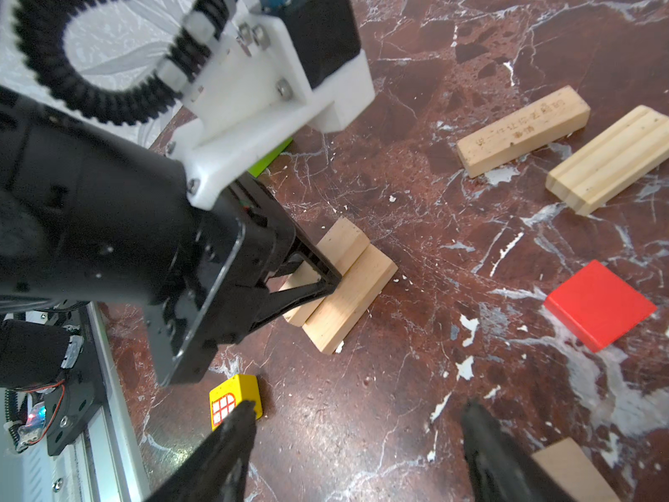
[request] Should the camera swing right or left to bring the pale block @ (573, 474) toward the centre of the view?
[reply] Right
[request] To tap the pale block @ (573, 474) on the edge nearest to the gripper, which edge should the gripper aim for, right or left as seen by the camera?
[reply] Left
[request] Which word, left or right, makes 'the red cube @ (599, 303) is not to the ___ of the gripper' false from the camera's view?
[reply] Right
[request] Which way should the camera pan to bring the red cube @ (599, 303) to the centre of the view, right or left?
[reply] Right
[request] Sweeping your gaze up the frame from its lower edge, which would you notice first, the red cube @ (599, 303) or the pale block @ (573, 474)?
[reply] The pale block
